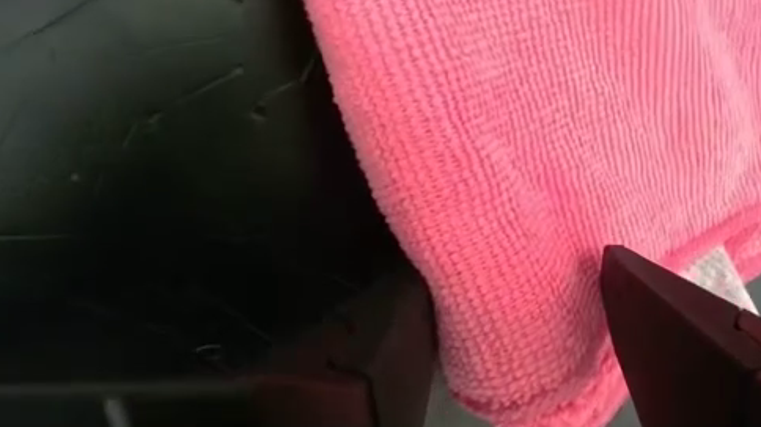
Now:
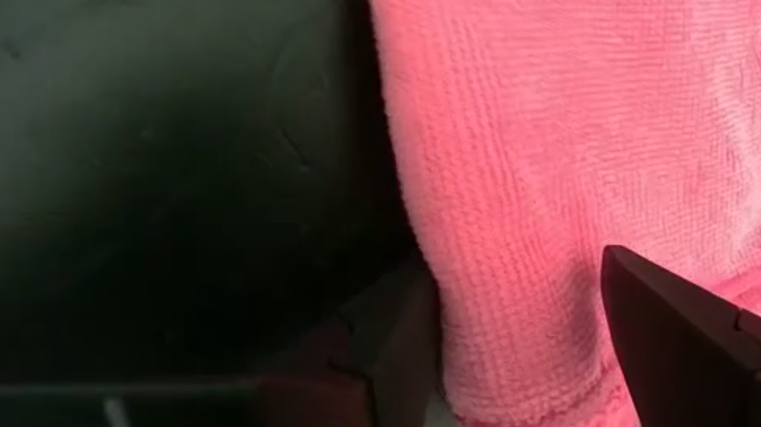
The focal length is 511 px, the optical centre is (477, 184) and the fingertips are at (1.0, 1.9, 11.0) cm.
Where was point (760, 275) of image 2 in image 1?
[753, 214]
